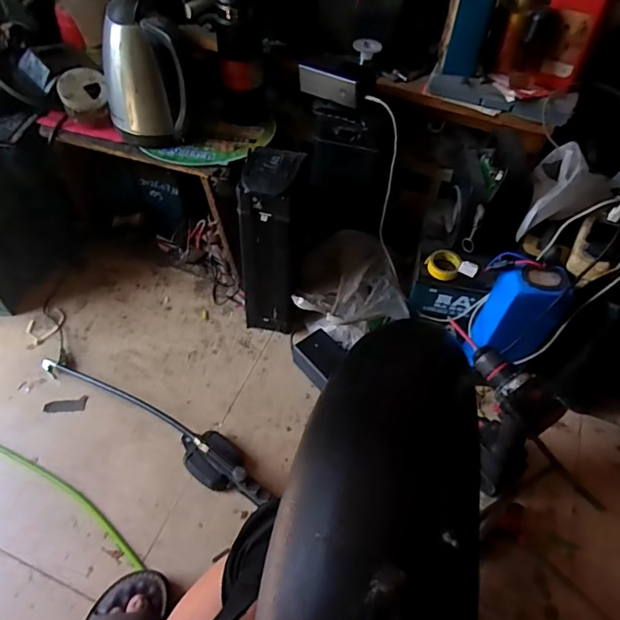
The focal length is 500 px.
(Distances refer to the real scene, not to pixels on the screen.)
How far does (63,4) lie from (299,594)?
46.22 inches

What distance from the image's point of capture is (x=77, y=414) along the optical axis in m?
0.89

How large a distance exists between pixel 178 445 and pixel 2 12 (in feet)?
3.29

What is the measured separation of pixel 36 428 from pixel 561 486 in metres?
0.91

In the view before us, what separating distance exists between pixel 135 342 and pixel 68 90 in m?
0.48

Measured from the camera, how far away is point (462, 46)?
804 mm

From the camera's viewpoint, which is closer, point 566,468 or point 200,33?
point 566,468

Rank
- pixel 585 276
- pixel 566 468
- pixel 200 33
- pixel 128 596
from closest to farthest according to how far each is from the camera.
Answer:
1. pixel 128 596
2. pixel 585 276
3. pixel 566 468
4. pixel 200 33

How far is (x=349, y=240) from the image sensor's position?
0.93 meters

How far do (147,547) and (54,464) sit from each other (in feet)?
0.73

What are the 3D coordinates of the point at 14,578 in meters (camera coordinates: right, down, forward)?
(-0.434, 0.393, 0.726)

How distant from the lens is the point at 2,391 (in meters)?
0.90

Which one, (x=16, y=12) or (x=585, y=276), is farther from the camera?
(x=16, y=12)

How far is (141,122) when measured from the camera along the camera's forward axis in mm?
888

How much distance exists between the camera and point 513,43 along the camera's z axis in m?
0.82

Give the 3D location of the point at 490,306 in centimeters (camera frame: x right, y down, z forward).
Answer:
(30.5, -0.6, 84.0)

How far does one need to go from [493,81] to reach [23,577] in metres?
1.07

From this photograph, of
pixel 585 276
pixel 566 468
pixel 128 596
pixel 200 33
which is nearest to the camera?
pixel 128 596

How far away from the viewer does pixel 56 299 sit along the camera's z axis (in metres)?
1.04

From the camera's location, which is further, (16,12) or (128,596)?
(16,12)

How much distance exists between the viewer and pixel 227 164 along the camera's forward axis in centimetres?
88.1

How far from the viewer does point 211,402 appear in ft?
2.99

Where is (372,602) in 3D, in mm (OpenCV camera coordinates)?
(33, 153, 259)
